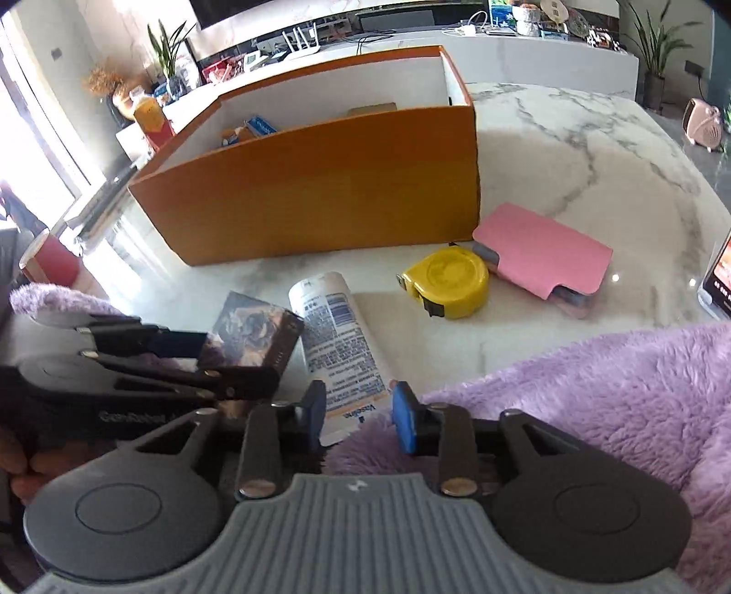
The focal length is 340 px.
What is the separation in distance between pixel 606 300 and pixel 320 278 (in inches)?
8.47

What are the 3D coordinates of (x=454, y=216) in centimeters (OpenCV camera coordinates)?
(7.1, -6.9, 24.9)

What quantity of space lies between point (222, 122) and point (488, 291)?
1.294ft

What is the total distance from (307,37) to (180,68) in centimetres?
94.9

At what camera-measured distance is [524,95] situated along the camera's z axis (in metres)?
0.43

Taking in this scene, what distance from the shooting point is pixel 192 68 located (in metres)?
1.68

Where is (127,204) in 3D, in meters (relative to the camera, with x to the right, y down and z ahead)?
(-0.445, -0.197, 0.523)

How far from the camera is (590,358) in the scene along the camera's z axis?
126 mm

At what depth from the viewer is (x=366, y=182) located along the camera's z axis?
0.23 meters

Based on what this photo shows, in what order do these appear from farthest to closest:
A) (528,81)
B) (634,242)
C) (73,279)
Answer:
1. (528,81)
2. (73,279)
3. (634,242)

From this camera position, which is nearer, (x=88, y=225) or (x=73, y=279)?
(x=73, y=279)

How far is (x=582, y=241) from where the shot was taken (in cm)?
21.8

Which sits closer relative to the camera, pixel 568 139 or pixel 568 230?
pixel 568 230

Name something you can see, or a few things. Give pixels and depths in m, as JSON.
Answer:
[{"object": "pink case", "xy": [544, 254], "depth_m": 0.218}, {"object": "yellow tape measure", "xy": [450, 283], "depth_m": 0.223}, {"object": "white lotion tube", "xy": [336, 338], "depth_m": 0.216}]

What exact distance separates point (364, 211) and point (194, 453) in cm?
22.3

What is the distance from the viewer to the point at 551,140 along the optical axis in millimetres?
342

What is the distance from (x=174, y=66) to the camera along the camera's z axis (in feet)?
5.19

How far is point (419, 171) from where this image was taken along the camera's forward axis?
0.22 meters
